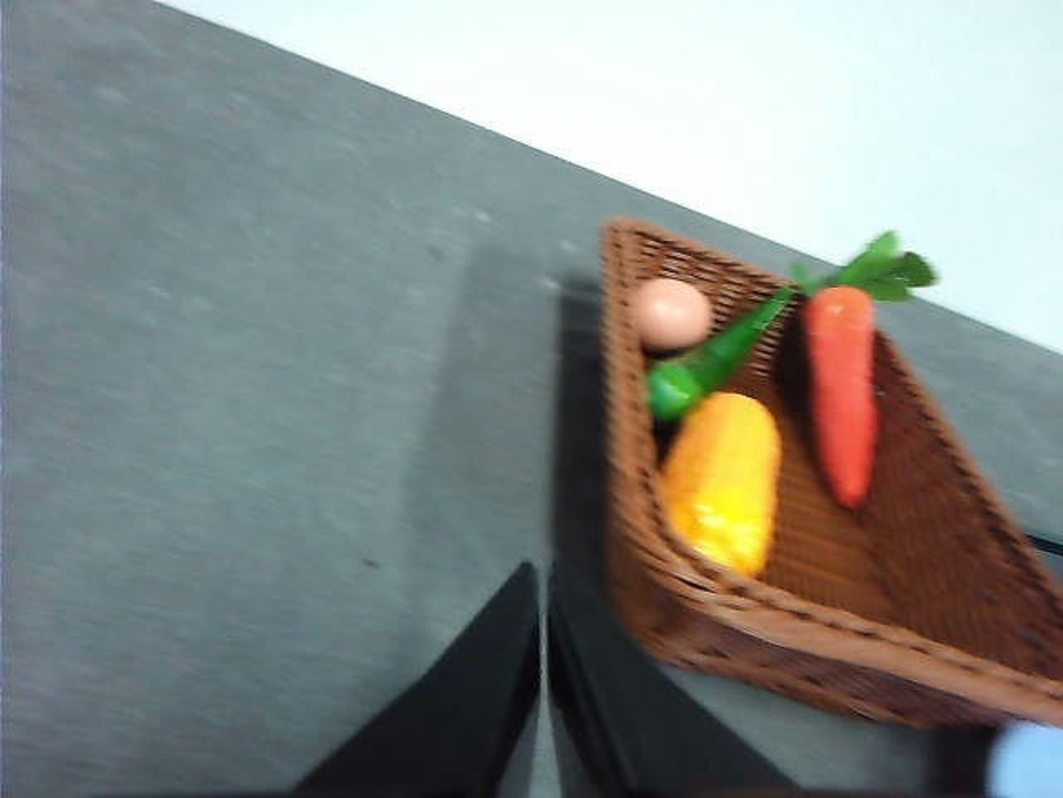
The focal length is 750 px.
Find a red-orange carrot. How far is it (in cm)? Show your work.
Position in the image: (842, 388)
Opposite edges: (809, 396), (874, 395)
Size in the image = √((874 - 809)² + (396 - 395)²) = 65 px
Real size ≈ 3.5 cm
Distance from the camera = focal length × real size / size in the image = 750 × 3.5 / 65 = 40.4 cm
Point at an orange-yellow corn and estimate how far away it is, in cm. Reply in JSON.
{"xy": [723, 479], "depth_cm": 28.2}
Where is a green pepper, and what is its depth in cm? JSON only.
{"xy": [713, 356], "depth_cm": 41.2}
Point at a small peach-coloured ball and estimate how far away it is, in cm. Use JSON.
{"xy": [668, 310], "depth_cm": 43.1}
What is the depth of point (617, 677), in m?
0.084
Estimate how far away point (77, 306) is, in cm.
31.1
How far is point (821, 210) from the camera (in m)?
0.766
